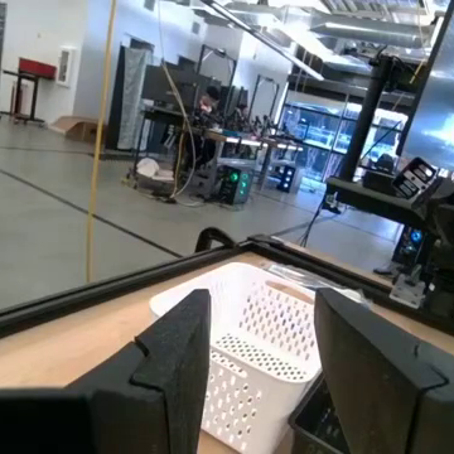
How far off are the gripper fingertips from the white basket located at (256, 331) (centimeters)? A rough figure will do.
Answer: About 39 cm
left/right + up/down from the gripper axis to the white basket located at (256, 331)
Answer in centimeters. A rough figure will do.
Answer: 3 cm right, 22 cm down
